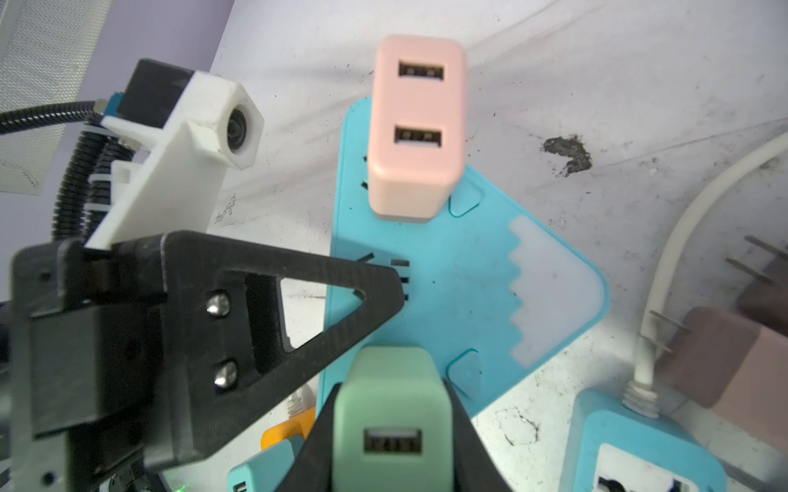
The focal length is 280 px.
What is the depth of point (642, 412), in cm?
13.7
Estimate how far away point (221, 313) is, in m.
0.092
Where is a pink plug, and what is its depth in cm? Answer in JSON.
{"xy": [415, 127], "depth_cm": 7.2}
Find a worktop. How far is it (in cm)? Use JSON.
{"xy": [554, 85], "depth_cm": 19.8}
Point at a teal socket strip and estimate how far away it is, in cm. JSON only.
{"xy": [447, 277], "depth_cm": 10.5}
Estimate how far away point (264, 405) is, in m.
0.092
